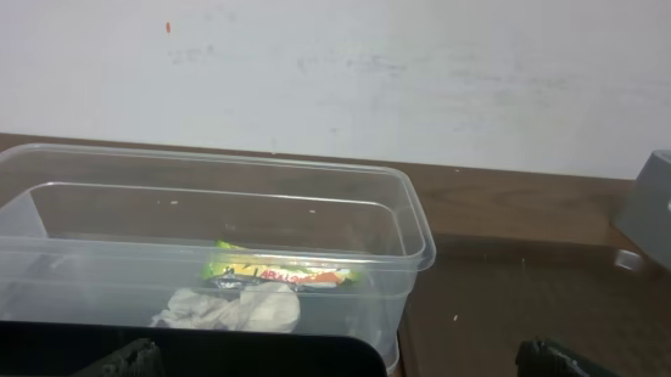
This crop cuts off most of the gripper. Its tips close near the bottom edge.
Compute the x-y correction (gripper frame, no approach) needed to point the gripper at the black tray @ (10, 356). left: 21.1 cm, down: 11.8 cm
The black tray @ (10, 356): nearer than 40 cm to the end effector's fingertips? yes
